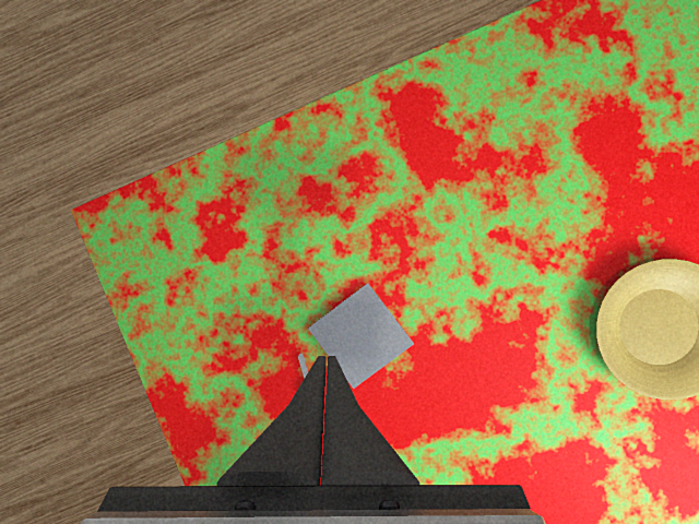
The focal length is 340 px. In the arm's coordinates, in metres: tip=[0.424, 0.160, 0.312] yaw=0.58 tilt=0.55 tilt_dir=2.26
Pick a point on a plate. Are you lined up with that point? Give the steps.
Plate: at (653, 329)
Going straight down, the gripper lands at: (351, 294)
Offset right in the image: about 0.313 m
Offset up in the image: about -0.032 m
Image right, in the arm's axes = (cos(yaw), sin(yaw)) = (cos(0.58), sin(0.58)) = (0.836, 0.548)
Image up, in the arm's axes = (-sin(yaw), cos(yaw)) = (-0.548, 0.836)
Move = offset right * image right + offset up * image up = 0.313 * (0.836, 0.548) + (-0.032) * (-0.548, 0.836) = (0.279, 0.145) m
New position = tip + move = (0.424, 0.160) + (0.279, 0.145) = (0.703, 0.305) m
Distance to move = sqrt(0.279^2 + 0.145^2) = 0.314 m
Lined up (within 0.02 m)? 0.314 >= 0.02, so no
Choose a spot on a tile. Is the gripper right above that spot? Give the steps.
Tile: at (360, 335)
Going straight down, the gripper lands at: (351, 294)
Offset right in the image: about 0.011 m
Offset up in the image: about -0.044 m
Image right, in the arm's axes = (cos(yaw), sin(yaw)) = (cos(0.58), sin(0.58)) = (0.836, 0.548)
Image up, in the arm's axes = (-sin(yaw), cos(yaw)) = (-0.548, 0.836)
Move = offset right * image right + offset up * image up = 0.011 * (0.836, 0.548) + (-0.044) * (-0.548, 0.836) = (0.033, -0.031) m
New position = tip + move = (0.424, 0.160) + (0.033, -0.031) = (0.457, 0.129) m
Distance to move = sqrt(0.033^2 + (-0.031)^2) = 0.045 m
Lined up (within 0.02 m)? 0.045 >= 0.02, so no
